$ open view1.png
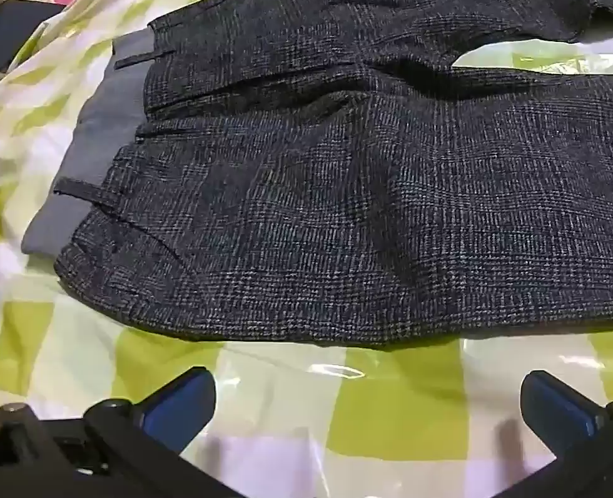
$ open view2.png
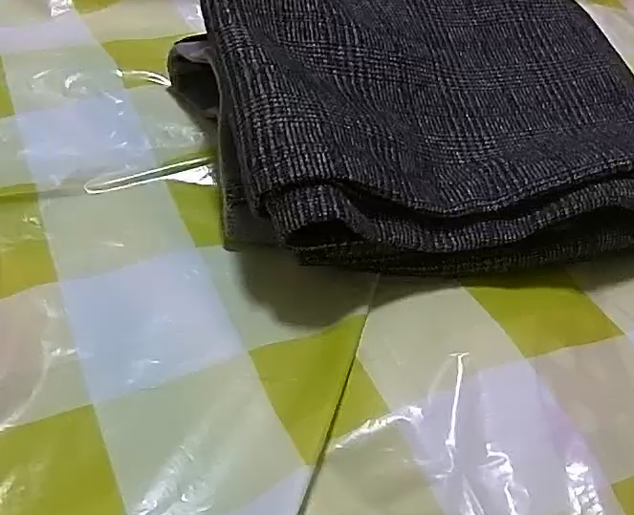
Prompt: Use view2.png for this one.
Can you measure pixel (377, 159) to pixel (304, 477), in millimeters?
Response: Roughly 119 millimeters in a straight line.

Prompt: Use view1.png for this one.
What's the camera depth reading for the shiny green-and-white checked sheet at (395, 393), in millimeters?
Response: Its depth is about 174 millimeters.

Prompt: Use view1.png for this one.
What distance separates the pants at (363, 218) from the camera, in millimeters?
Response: It's about 226 millimeters away.

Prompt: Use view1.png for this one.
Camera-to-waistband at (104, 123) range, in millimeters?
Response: Estimated at 327 millimeters.

